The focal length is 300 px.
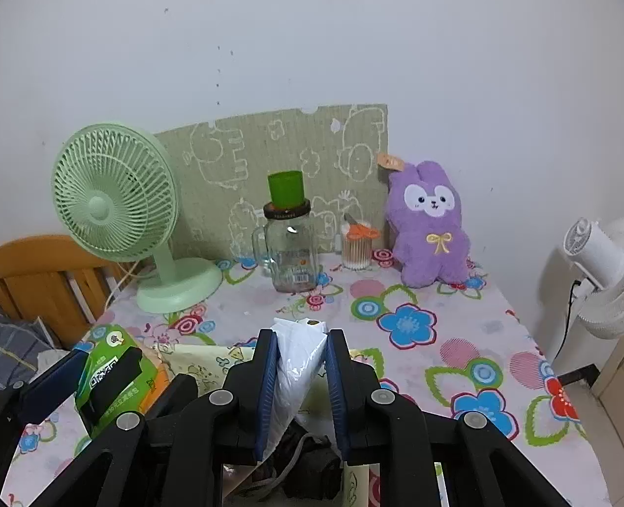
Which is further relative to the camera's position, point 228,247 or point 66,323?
point 66,323

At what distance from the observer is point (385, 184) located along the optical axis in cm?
55.2

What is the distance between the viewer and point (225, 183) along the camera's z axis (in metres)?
0.557

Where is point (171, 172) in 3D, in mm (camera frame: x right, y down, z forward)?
(-180, -107, 354)

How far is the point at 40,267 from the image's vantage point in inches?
24.02

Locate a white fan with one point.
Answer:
(612, 269)

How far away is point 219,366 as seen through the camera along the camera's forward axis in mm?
246

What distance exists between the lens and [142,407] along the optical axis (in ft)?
0.365

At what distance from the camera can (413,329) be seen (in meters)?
0.383

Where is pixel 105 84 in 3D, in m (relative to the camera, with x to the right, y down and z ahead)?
(-0.424, -0.358, 0.448)

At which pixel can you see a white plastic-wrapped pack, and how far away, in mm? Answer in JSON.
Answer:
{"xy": [295, 364], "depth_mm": 108}

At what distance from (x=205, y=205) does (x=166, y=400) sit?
0.528 m

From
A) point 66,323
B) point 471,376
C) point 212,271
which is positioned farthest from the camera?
point 66,323

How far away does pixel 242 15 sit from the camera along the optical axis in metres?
0.408

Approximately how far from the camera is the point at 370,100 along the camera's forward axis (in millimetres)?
483

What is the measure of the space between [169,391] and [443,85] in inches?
23.37

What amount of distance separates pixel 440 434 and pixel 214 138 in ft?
1.857

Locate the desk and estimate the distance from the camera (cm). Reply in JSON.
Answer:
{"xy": [475, 334], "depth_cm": 35.4}

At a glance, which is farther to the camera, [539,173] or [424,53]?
[539,173]

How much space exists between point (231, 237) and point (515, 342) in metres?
0.541
